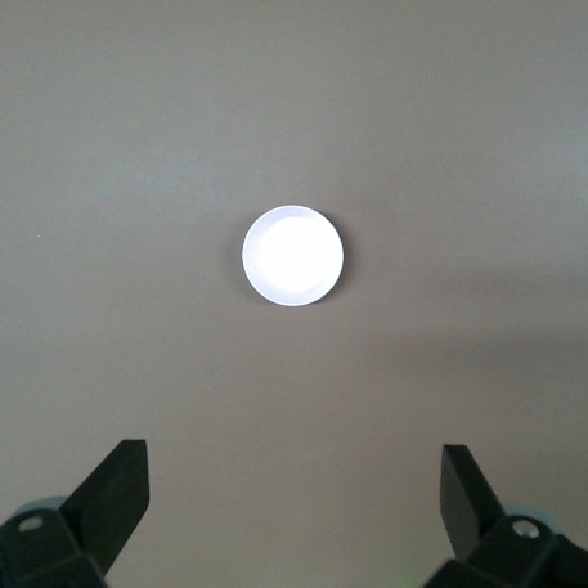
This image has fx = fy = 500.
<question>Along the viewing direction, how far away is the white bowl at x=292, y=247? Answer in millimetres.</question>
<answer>632</answer>
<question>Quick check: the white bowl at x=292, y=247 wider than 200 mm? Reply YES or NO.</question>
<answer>NO.</answer>
